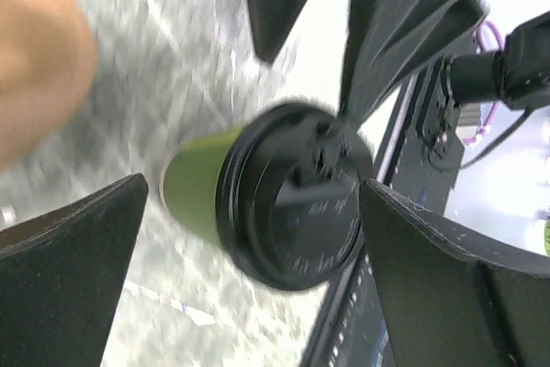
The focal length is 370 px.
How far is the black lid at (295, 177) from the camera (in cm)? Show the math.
True size ~ 8.2 cm
Opposite edges: (277, 287), (307, 105)
Apparent size = sqrt((307 - 277)**2 + (287 - 105)**2) = 184 px
Depth = focal length * true size / apparent size = 370 * 8.2 / 184 = 16.5 cm
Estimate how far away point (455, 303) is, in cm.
7.3
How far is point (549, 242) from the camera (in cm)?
65.4
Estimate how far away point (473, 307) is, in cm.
6.7
